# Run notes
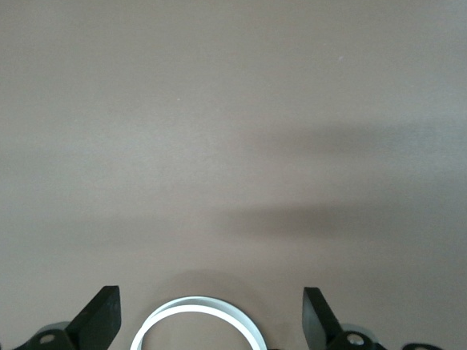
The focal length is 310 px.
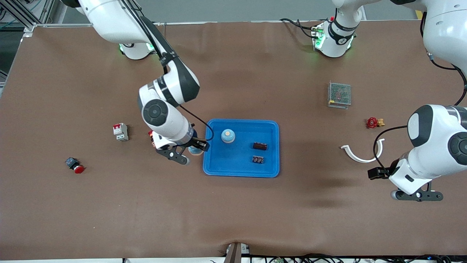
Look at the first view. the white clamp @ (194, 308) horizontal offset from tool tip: left: 3.0 cm
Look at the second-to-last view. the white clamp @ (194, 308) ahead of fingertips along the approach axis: 17.4 cm
